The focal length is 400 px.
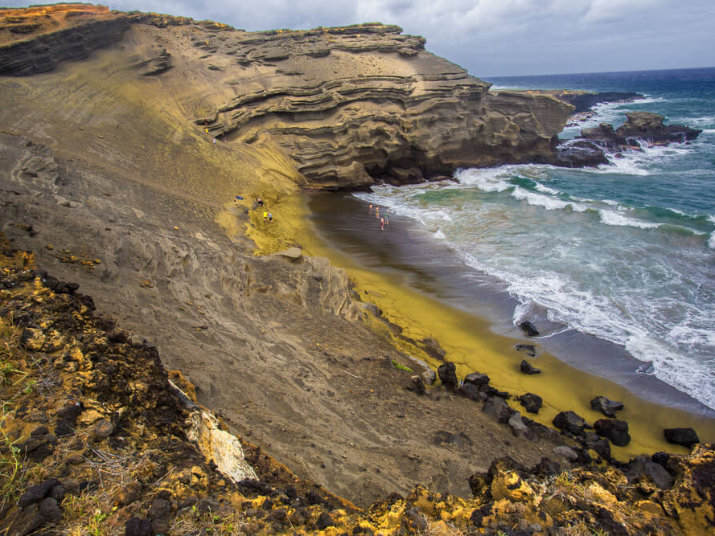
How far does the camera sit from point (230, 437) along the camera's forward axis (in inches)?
194

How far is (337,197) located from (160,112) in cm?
1046

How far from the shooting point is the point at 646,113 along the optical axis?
136ft

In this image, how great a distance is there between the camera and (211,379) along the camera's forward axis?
6.37m

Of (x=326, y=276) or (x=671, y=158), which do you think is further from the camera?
(x=671, y=158)

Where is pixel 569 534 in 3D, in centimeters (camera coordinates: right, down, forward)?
(206, 260, 384)

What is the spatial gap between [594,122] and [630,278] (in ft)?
173

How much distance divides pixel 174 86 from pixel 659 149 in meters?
42.1

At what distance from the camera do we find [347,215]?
67.4 ft

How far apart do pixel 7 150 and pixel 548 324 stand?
17.5 meters

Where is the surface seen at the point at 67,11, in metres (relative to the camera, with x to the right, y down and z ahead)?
(-16.46, -14.55, 22.69)

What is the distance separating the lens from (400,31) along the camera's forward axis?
32.6 metres

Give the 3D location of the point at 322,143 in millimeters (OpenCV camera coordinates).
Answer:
(-2148, -7598, 24215)

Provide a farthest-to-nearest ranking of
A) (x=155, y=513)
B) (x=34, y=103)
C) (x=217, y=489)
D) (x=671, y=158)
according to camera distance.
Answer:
(x=671, y=158) > (x=34, y=103) > (x=217, y=489) > (x=155, y=513)

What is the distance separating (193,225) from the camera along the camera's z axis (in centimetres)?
1366

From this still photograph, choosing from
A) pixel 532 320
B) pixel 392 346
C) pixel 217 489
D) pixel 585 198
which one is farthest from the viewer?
pixel 585 198

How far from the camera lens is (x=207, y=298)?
8859mm

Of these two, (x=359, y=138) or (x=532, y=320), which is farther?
(x=359, y=138)

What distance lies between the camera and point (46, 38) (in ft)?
63.9

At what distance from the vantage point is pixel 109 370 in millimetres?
4316

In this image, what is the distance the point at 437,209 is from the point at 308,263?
40.8 feet

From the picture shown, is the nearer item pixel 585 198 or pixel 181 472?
pixel 181 472

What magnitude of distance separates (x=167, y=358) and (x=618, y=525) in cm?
640
